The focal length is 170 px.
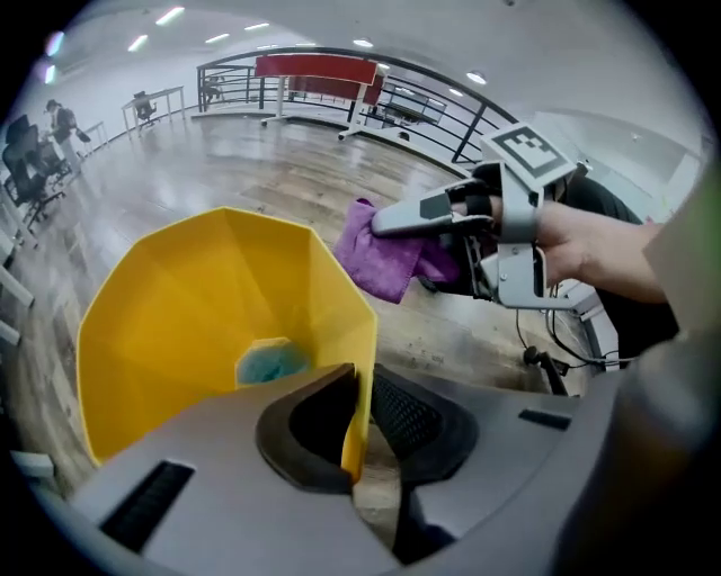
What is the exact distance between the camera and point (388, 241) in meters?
0.165

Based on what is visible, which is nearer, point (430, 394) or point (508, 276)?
point (430, 394)

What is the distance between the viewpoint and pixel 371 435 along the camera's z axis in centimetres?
27.7

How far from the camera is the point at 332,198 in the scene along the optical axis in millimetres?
697

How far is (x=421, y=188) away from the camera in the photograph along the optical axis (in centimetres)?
108.7

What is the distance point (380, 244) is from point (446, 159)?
2588mm

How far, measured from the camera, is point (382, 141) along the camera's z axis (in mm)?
1702

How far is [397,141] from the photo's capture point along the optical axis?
1684 millimetres

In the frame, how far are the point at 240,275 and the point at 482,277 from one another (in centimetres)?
25.6

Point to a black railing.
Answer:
(337, 101)

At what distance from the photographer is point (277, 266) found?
17.0 cm

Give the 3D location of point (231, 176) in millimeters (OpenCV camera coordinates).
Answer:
(-635, -532, 633)

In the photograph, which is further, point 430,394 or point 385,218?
point 385,218

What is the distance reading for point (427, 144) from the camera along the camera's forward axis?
175.8 cm

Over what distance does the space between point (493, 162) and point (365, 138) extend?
2.208 m

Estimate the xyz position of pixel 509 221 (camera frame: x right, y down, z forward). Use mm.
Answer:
(104, -44, 92)

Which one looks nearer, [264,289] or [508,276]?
[508,276]

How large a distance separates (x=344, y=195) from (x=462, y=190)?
0.722 meters
